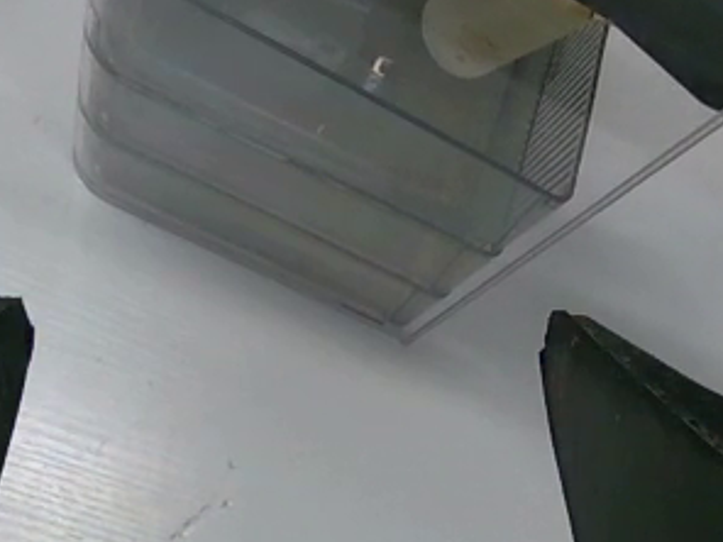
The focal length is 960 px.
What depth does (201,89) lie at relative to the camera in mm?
319

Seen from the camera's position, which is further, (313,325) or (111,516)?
(313,325)

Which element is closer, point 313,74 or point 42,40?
point 313,74

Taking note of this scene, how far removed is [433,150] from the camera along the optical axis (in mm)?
306

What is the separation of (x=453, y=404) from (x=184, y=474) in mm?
127

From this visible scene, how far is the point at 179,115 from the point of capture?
33.8cm

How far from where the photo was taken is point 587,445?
0.129m

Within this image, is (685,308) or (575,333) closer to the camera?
(575,333)

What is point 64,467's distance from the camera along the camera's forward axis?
388mm

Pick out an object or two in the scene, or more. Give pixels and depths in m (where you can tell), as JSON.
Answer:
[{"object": "white table", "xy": [245, 531], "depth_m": 0.403}, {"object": "clear plastic box", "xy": [269, 128]}]

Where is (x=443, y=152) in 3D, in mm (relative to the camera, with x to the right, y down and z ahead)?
(26, -38, 306)

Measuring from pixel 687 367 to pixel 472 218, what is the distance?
8.46 inches

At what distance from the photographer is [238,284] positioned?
1.425 feet

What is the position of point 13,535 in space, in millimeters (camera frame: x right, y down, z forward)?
(-137, 104, 375)

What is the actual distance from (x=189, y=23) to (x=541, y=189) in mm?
121

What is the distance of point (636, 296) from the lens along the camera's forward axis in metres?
0.498

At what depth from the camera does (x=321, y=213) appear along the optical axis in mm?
368
